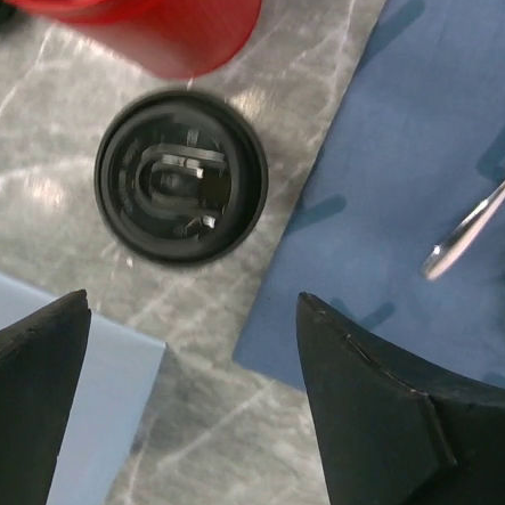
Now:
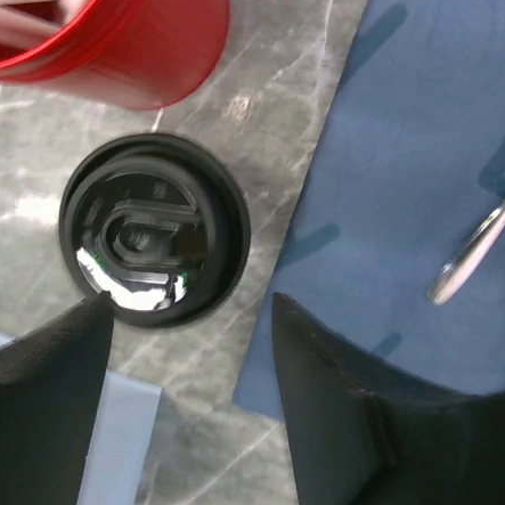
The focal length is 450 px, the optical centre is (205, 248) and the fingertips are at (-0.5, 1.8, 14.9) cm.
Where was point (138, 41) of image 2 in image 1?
[184, 3]
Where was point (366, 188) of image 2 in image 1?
[373, 165]
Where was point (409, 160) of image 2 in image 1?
[415, 143]
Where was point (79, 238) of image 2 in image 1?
[115, 175]
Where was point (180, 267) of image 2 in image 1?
[203, 208]
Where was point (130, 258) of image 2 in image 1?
[158, 198]
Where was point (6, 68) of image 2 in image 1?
[64, 12]
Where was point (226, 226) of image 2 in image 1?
[247, 179]
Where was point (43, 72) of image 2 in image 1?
[96, 19]
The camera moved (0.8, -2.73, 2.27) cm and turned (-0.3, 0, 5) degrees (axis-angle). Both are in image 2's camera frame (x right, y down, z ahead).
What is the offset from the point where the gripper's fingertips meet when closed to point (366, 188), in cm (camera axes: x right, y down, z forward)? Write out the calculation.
Same point in image 1: (373, 165)
Lens distortion: small
Corrected for the turn = (373, 165) rotated by (0.3, 0, -5) degrees = (365, 148)
Shift in y = 148 - 188 = -40 px
Pixels from centre = 148 - 248 = -100 px
Depth = (focal length * move down - pixels from centre * move ahead) / shift = (450 * (-2.73) - (-100) * 2.27) / (-40) = (-1228.5 - (-227)) / (-40) = -1001.5 / (-40) = 25.0 cm
Right of the camera = (x - centre x) * depth / focal length = (366 - 205) * 25.0 / 450 = 8.9 cm
Down from the camera = (y - centre y) * depth / focal length = (188 - 248) * 25.0 / 450 = -3.3 cm
Offset = (right, down, depth) - fingertips = (8.9, -3.3, 25.0) - (-0.5, 1.8, 14.9) = (9.4, -5.1, 10.1) cm
Is that point where the fingertips would close? no
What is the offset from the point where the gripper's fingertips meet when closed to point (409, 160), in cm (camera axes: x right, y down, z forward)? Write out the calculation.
Same point in image 1: (415, 143)
Lens distortion: small
Corrected for the turn = (415, 143) rotated by (0.3, 0, -5) degrees = (405, 123)
Shift in y = 123 - 160 = -37 px
Pixels from centre = 123 - 248 = -125 px
Depth = (focal length * move down - pixels from centre * move ahead) / shift = (450 * (-2.73) - (-125) * 2.27) / (-37) = (-1228.5 - (-283.75)) / (-37) = -944.75 / (-37) = 25.5 cm
Right of the camera = (x - centre x) * depth / focal length = (409 - 205) * 25.5 / 450 = 11.6 cm
Down from the camera = (y - centre y) * depth / focal length = (160 - 248) * 25.5 / 450 = -5.0 cm
Offset = (right, down, depth) - fingertips = (11.6, -5.0, 25.5) - (-0.5, 1.8, 14.9) = (12.1, -6.8, 10.6) cm
Is that point where the fingertips would close? no
